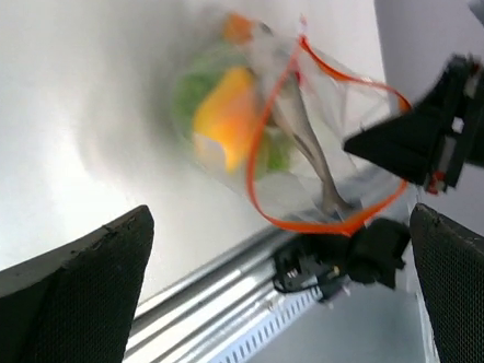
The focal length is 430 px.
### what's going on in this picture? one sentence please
a see-through bag with an orange edge and some orange and green things inside is on a pale surface, with a black robotic-looking gripper at its right side.

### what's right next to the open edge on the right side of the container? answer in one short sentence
a black gripper-like part is next to it.

### left or right of the gripper, the bag at (243, 120)?
Left.

### How far forward of the tool tip is the bag at (243, 120), along the tool axis? In inches, please. No need to be exact.
8 inches.

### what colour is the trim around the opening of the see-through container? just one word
orange

